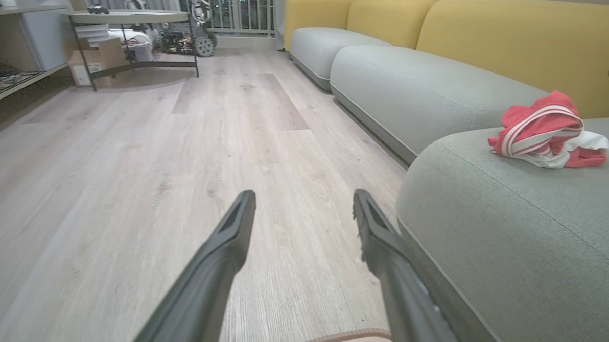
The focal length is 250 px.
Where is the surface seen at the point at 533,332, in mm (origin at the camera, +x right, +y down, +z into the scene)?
(344, 244, 349)

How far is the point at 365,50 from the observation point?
4.627 ft

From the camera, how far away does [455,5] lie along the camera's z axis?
1.380 m

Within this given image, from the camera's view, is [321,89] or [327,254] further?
[321,89]

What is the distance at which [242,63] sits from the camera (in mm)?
2575

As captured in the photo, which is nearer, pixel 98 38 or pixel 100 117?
pixel 100 117

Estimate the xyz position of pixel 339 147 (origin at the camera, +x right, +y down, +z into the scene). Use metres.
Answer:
(0.166, -0.113, 1.189)

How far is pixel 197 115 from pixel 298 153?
0.695m

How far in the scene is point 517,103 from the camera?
755 mm

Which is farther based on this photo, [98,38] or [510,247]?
[98,38]

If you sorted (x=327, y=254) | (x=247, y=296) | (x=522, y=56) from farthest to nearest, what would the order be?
1. (x=522, y=56)
2. (x=327, y=254)
3. (x=247, y=296)

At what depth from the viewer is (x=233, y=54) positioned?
2.962 meters

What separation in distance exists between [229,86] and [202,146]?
94.4cm

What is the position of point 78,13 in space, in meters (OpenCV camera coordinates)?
(-1.471, -1.028, 1.548)

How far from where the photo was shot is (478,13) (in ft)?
4.038

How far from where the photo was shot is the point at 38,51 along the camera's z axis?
1.385 metres

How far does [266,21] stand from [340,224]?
11.659 feet

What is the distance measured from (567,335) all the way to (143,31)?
360.6 centimetres

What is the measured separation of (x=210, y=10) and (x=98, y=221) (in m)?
2.927

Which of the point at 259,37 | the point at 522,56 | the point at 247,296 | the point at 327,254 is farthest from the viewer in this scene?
the point at 259,37

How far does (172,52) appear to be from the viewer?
2.816 metres

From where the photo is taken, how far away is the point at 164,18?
1.717 m
